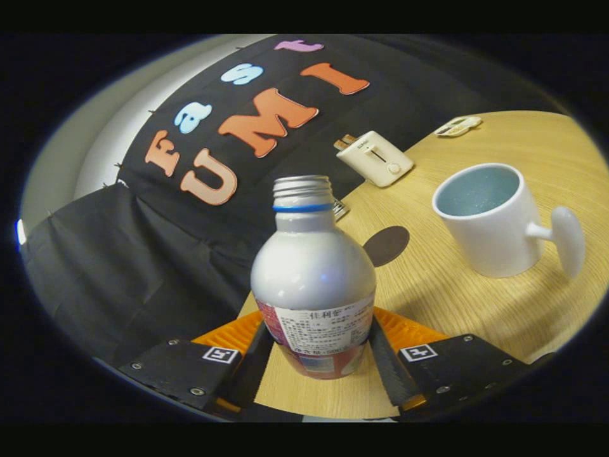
Calculate the distance from the desk at <473, 304> to the bottle at <313, 279>. In inches, please. Format: JSON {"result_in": 6.4}
Next, the distance between the coaster at <386, 245> and the small white toaster at <375, 157>. In inches, please. Format: JSON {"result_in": 10.7}
Need to know how much deeper the coaster at <386, 245> is than the point at <311, 230>. In inches, please. Format: JSON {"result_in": 9.2}
I need the actual distance from the point at <261, 218> to the cup at <489, 219>, not the on-screen one. In inches, please. Format: JSON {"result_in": 37.4}
Are the camera and the bottle at <313, 279> separated by more than 1.4 in? Format: JSON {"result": true}
the depth at the small white toaster at <375, 157>? In inches, please. Format: JSON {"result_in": 18.2}
Camera-to-desk at <473, 304> range? In inches, please. Format: JSON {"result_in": 5.0}
Camera-to-point at <403, 184> range? In inches, please. Format: JSON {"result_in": 18.1}
